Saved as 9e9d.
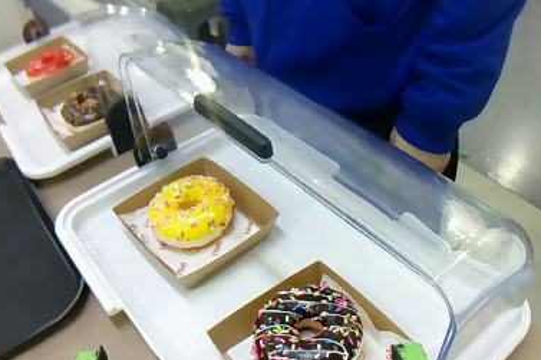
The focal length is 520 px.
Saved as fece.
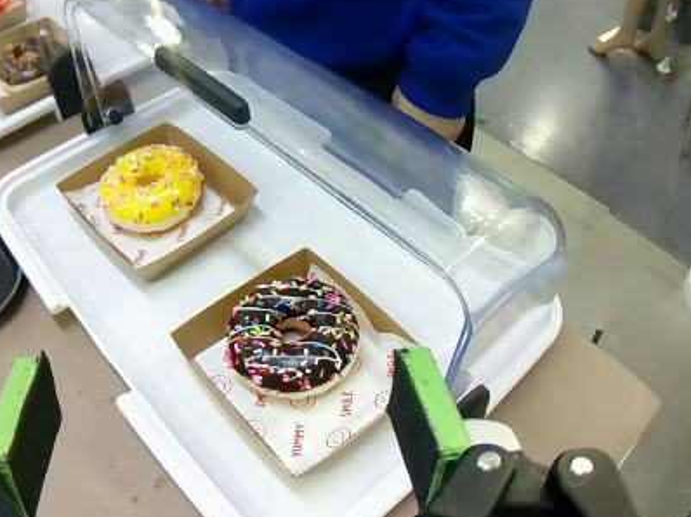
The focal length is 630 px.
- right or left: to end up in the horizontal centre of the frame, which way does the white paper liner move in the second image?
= right
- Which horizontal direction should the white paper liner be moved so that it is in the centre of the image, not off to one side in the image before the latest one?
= right
